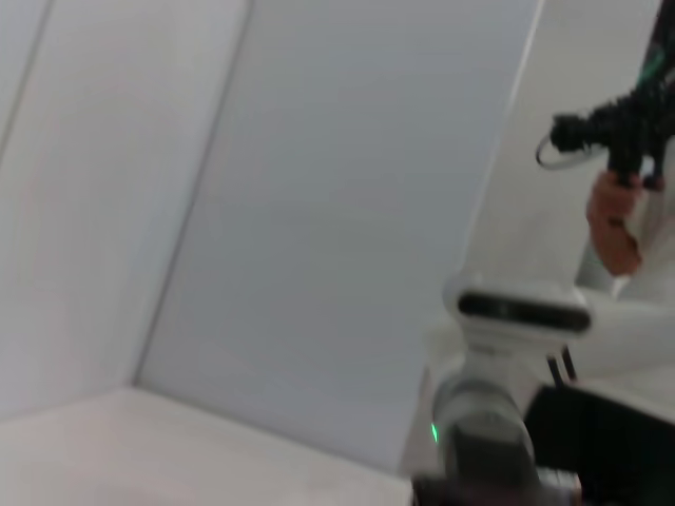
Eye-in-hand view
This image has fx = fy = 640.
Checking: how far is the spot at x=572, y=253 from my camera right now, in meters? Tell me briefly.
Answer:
The depth of the spot at x=572, y=253 is 1.950 meters.
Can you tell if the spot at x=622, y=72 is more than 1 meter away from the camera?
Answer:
yes
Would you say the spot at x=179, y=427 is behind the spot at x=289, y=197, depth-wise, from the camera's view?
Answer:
no
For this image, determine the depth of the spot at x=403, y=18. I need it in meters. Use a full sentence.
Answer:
Looking through the camera, the spot at x=403, y=18 is about 0.917 meters away.
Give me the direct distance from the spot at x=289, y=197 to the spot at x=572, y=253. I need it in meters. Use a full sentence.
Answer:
The actual distance between the spot at x=289, y=197 and the spot at x=572, y=253 is close to 1.291 meters.
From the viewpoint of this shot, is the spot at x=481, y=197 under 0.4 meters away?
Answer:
no
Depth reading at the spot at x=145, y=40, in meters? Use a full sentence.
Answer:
The distance from the camera to the spot at x=145, y=40 comes out to 0.718 meters.
